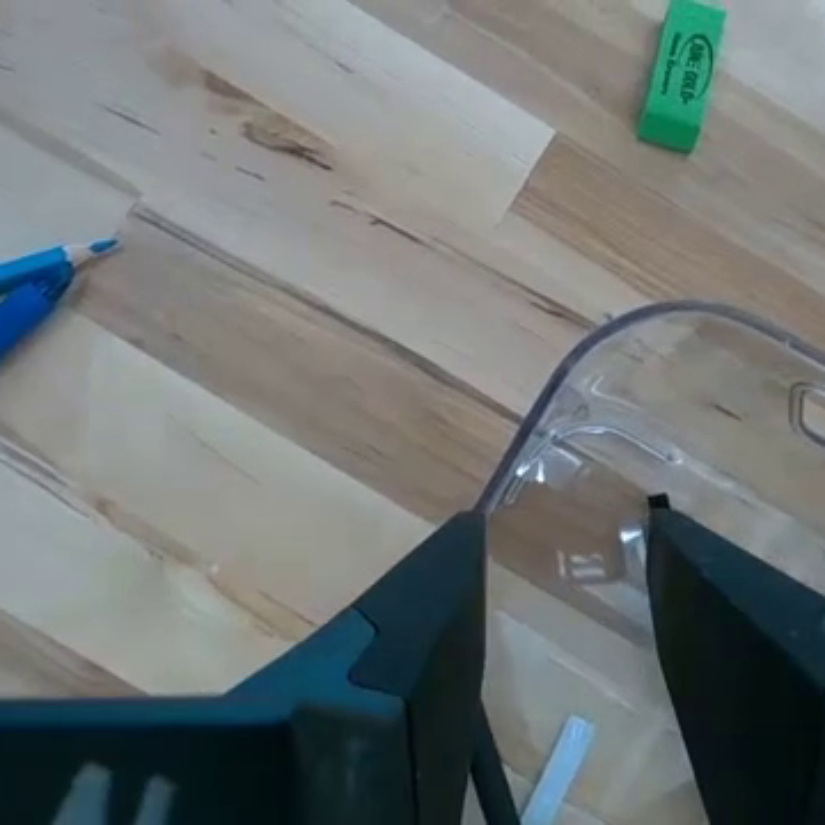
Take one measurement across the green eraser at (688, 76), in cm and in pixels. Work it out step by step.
Physical size ~ 2.0 cm
Edges: (653, 67), (710, 82)
Size in pixels = sqrt((710 - 653)**2 + (82 - 67)**2) = 59 px
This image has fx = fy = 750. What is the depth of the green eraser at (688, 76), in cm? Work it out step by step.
Depth = focal length * physical size / size in pixels = 750 * 2.0 / 59 = 25.4 cm
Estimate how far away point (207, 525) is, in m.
0.230
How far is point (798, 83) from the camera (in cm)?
25.8
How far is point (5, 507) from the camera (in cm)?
22.5
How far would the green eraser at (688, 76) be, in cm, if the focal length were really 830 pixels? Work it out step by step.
Depth = focal length * physical size / size in pixels = 830 * 2.0 / 59 = 28.1 cm
